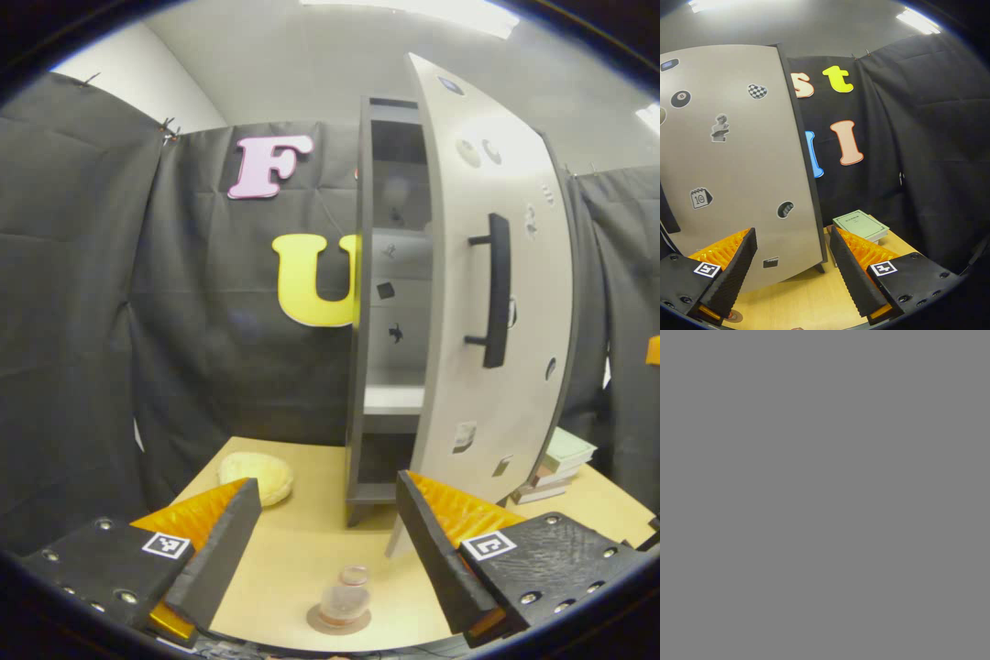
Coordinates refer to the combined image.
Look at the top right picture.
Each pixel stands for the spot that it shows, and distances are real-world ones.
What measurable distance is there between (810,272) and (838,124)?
893 mm

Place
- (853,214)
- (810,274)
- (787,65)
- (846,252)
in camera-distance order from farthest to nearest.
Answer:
(853,214) → (810,274) → (787,65) → (846,252)

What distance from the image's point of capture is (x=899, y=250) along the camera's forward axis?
0.51 m

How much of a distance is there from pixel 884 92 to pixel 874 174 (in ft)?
2.08

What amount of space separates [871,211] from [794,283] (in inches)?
28.32

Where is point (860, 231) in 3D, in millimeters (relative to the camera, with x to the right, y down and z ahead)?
(167, 321, 597)

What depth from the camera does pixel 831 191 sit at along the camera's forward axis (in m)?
0.91

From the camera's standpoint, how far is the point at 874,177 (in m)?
0.95

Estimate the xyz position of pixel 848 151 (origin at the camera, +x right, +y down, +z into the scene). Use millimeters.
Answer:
(148, -95, 930)

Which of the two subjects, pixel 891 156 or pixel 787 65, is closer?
pixel 787 65

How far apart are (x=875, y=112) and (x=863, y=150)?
0.31 meters

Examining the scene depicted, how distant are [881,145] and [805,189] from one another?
29.28 inches

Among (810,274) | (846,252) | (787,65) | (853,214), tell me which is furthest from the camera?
(853,214)

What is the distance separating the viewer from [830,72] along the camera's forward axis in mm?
893

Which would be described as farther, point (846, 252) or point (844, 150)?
point (844, 150)

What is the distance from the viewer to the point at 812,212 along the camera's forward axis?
1.272 feet

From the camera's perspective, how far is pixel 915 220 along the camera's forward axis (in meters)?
0.86

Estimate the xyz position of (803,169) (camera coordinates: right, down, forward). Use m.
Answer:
(-0.051, 0.012, 0.365)

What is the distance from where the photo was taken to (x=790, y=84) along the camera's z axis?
0.34 metres

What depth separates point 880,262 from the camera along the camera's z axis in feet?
0.24

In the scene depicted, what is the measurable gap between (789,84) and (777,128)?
148 millimetres

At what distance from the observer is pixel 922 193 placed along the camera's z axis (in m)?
0.81

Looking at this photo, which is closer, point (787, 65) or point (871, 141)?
point (787, 65)
